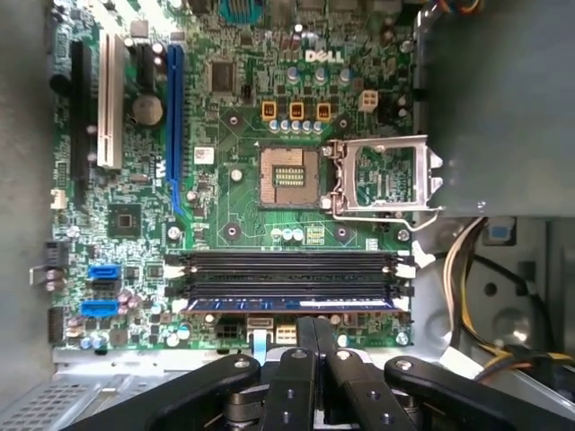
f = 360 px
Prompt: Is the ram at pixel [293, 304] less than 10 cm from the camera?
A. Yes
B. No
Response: B. No

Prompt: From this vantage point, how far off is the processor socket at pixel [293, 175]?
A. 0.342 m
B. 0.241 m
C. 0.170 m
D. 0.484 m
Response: B. 0.241 m

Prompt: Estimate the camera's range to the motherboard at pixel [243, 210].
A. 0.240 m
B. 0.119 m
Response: A. 0.240 m

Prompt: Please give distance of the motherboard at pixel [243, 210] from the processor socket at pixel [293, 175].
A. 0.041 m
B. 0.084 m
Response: A. 0.041 m

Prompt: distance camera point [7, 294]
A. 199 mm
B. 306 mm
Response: A. 199 mm

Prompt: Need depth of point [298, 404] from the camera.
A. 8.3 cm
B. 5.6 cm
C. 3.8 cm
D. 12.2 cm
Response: A. 8.3 cm

